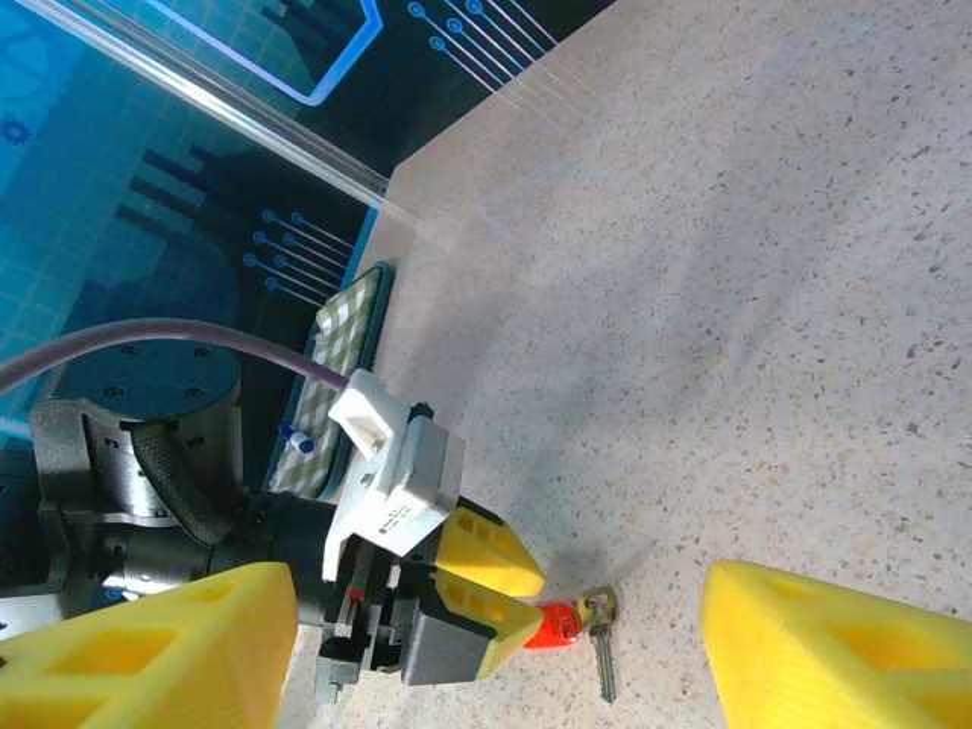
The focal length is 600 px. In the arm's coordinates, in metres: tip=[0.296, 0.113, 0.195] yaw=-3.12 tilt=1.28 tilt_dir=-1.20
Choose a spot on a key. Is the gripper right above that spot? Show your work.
Key: pixel (599, 603)
Where the gripper would land: (941, 711)
Gap right in the picture ≈ -0.132 m
Gap up in the picture ≈ 0.063 m
Picture right, in the arm's axes = (cos(yaw), sin(yaw)) = (cos(-3.12), sin(-3.12)) = (-1.000, -0.022)
Picture up, in the arm's axes = (-sin(yaw), cos(yaw)) = (0.022, -1.000)
Move = gap right · picture right + gap up · picture up = -0.132 · (-1.000, -0.022) + 0.063 · (0.022, -1.000) = (0.133, -0.060) m
New position = tip + move = (0.296, 0.113) + (0.133, -0.060) = (0.429, 0.053) m
Distance to move = √(0.133² + (-0.060)²) = 0.146 m
Lined up (within 0.02 m)? 0.146 ≥ 0.02, so no
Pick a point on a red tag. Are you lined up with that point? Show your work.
Red tag: pixel (562, 626)
Where the gripper would land: (941, 711)
Gap right in the picture ≈ -0.152 m
Gap up in the picture ≈ 0.054 m
Picture right, in the arm's axes = (cos(yaw), sin(yaw)) = (cos(-3.12), sin(-3.12)) = (-1.000, -0.022)
Picture up, in the arm's axes = (-sin(yaw), cos(yaw)) = (0.022, -1.000)
Move = gap right · picture right + gap up · picture up = -0.152 · (-1.000, -0.022) + 0.054 · (0.022, -1.000) = (0.153, -0.051) m
New position = tip + move = (0.296, 0.113) + (0.153, -0.051) = (0.449, 0.062) m
Distance to move = √(0.153² + (-0.051)²) = 0.161 m
Lined up (within 0.02 m)? 0.161 ≥ 0.02, so no
